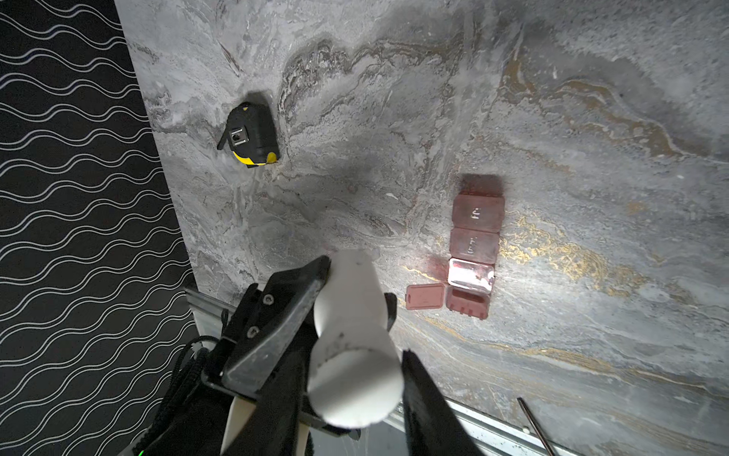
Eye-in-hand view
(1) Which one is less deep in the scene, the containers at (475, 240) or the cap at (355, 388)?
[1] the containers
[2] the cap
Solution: 2
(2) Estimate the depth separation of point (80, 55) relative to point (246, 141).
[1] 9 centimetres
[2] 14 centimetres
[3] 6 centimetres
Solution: 2
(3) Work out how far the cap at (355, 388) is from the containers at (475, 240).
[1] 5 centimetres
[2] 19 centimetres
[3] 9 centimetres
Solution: 2
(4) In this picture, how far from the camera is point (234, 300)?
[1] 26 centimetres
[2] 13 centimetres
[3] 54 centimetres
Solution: 3
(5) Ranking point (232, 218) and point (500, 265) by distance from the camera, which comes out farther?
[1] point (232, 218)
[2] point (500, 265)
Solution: 1
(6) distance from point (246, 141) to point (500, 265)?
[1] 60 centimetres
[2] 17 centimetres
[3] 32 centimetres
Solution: 3
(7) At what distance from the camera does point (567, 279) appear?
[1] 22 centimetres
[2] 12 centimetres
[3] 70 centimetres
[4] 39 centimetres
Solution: 1
